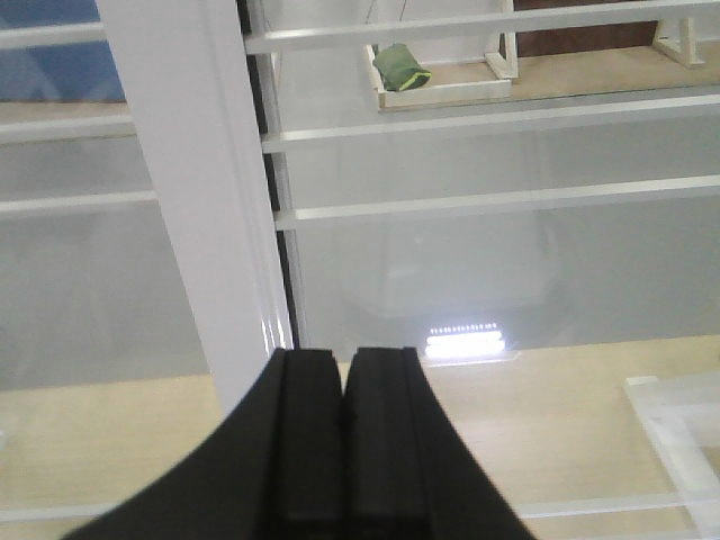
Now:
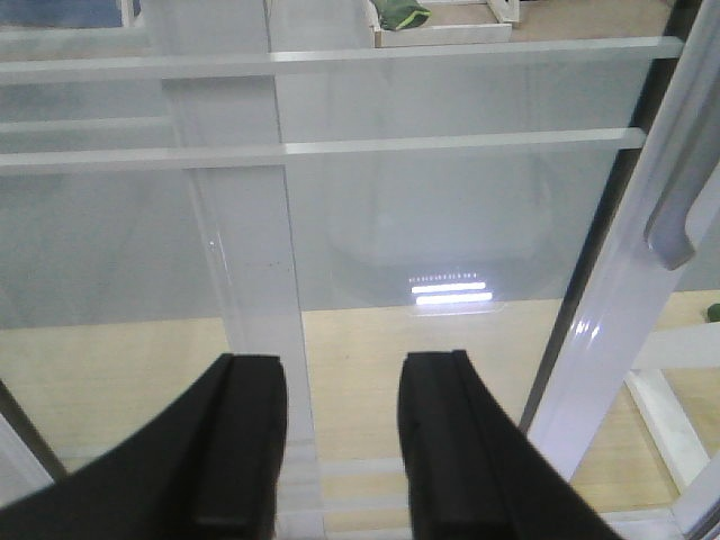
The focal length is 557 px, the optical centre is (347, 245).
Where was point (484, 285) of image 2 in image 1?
[498, 334]
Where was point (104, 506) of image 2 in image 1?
on the gripper
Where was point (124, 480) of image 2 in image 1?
on the gripper
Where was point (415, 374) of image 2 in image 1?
on the gripper
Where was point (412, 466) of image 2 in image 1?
on the gripper
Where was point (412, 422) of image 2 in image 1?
on the gripper
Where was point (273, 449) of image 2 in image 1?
on the gripper
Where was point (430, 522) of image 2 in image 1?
on the gripper
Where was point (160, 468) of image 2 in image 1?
on the gripper
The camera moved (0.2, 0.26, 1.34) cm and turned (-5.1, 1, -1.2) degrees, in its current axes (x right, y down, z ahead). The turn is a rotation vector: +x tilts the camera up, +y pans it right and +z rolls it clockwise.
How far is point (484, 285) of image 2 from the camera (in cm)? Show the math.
In image 1: (498, 334)
Lens distortion: small
With the camera's turn undone = (498, 334) rotated by (5.1, -1, 1.2) degrees = (485, 286)
Parallax in x = 485 - 484 = 1 px, too small to triangulate
Depth ≈ 51.4 cm
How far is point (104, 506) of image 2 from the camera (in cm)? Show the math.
In image 1: it moves with the camera, so can't triangulate
Depth ≈ 6.6 cm
